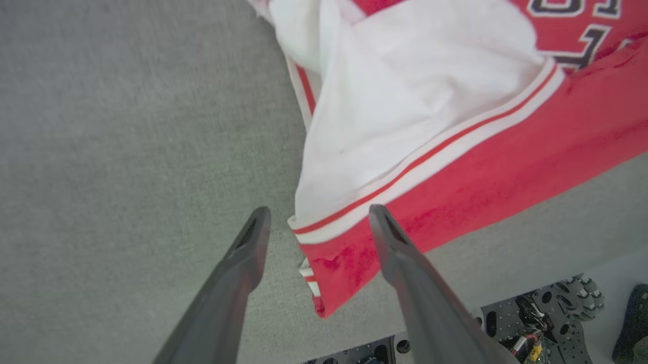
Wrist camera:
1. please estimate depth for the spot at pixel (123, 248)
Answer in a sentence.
I'd estimate 135 mm.
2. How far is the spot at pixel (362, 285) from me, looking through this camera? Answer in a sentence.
I'd say 162 mm.
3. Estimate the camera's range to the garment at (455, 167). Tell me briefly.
Roughly 155 mm from the viewpoint.
